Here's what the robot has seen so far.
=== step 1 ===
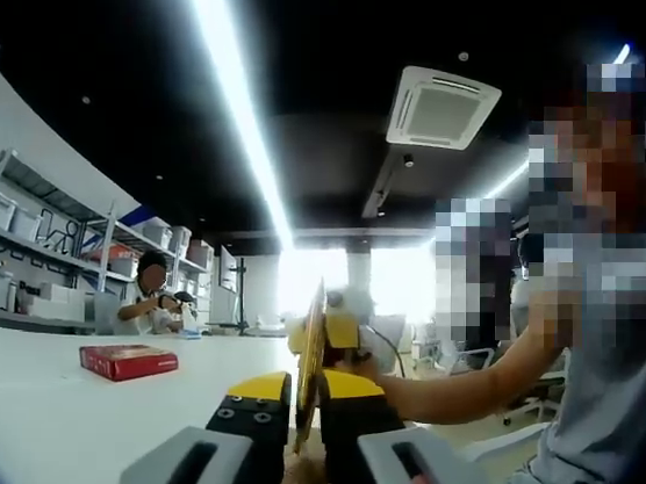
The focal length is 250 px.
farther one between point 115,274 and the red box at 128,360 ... point 115,274
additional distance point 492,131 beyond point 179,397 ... 5.8 feet
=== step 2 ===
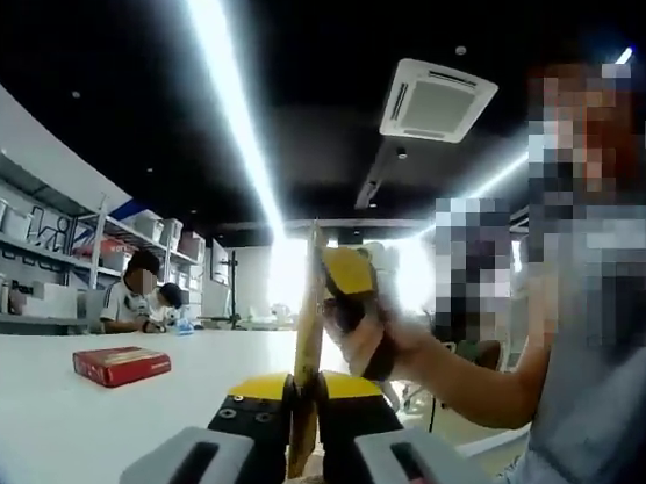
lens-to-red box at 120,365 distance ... 1.1 feet
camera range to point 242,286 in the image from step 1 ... 7.3 feet
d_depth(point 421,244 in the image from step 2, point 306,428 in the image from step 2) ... 15.9 feet
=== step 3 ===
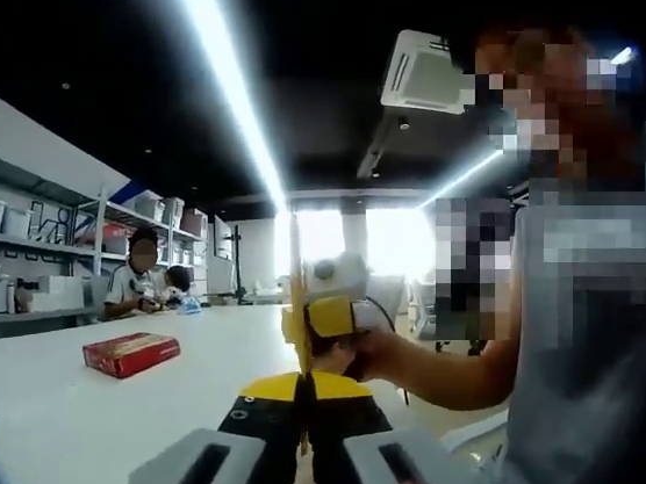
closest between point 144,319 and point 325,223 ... point 144,319
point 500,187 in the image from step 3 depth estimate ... 13.3 feet
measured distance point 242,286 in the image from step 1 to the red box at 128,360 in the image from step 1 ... 6.3 feet
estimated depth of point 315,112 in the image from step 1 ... 7.0 feet
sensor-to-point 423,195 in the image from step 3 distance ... 15.7 feet
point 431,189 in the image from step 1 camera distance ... 11.3 feet
